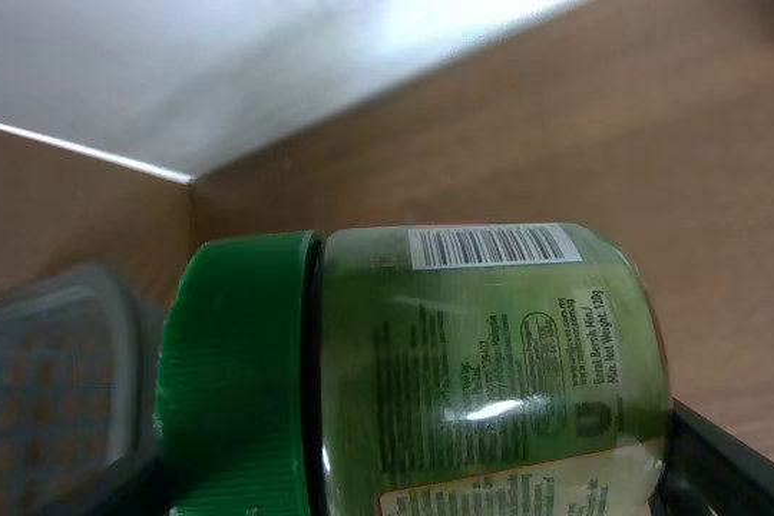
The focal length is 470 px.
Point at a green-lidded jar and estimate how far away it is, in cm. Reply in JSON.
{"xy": [469, 386], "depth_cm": 7.0}
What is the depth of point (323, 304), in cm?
7.4
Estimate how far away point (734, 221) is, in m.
0.365
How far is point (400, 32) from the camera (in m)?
0.489
